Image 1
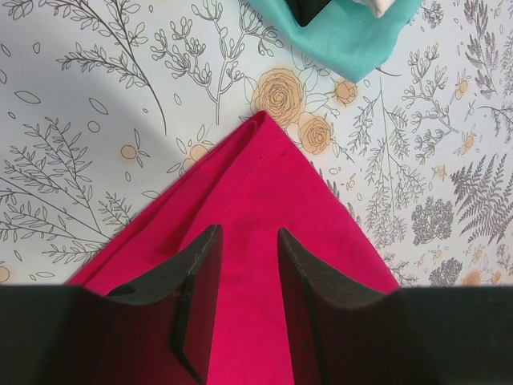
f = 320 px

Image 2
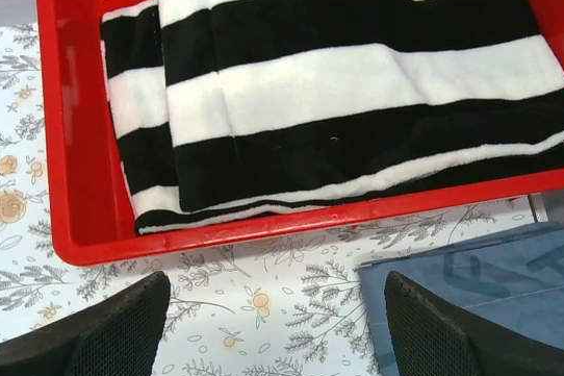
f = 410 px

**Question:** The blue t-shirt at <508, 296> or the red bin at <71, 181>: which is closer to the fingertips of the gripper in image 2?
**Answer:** the red bin

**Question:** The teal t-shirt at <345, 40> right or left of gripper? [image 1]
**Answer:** right

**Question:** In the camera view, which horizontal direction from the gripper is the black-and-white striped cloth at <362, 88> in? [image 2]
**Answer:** right

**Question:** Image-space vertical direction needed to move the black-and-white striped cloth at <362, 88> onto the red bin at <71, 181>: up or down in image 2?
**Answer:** down

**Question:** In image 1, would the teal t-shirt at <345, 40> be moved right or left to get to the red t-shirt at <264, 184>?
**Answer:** left

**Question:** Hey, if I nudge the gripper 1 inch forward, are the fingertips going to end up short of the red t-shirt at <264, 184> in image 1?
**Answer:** yep

